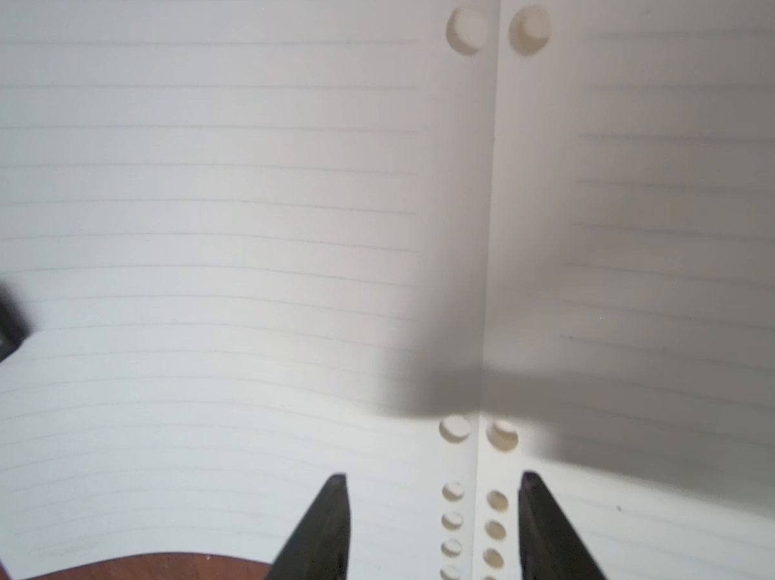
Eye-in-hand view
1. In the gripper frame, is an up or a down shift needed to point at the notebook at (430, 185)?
up
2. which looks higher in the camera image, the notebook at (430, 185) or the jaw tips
the notebook at (430, 185)
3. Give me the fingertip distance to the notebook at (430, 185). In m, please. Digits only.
0.065
